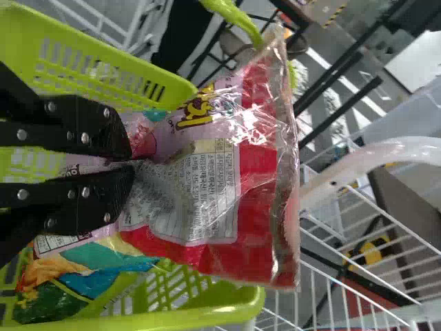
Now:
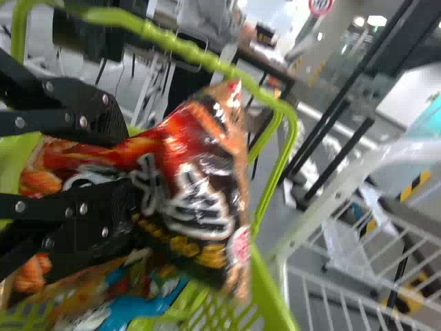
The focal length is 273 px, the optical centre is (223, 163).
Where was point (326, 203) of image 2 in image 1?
[320, 186]
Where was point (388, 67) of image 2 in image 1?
[412, 24]
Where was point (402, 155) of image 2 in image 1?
[417, 153]
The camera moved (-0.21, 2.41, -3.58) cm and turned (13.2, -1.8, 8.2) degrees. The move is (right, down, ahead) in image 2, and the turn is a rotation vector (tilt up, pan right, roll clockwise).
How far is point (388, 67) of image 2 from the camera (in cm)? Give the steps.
Match in image 1: (412, 24)
Lens distortion: small
With the camera's turn undone = (412, 24) rotated by (-13.2, 1.8, -8.2) degrees = (390, 71)
Disparity in y = 71 - 67 = 4 px, too small to triangulate
Depth ≈ 171.8 cm
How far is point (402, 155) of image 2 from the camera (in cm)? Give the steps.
Match in image 1: (417, 153)
Lens distortion: small
With the camera's turn undone = (417, 153) rotated by (-13.2, 1.8, -8.2) degrees = (433, 187)
Disparity in y = 187 - 155 = 32 px
Pixels from centre = 187 - 163 = 24 px
Depth = (focal length × move down - pixels from centre × move ahead) / disparity = (273 × 2.41 - 24 × (-3.58)) / 32 = (657.93 - (-85.92)) / 32 = 743.85 / 32 = 23.2 cm
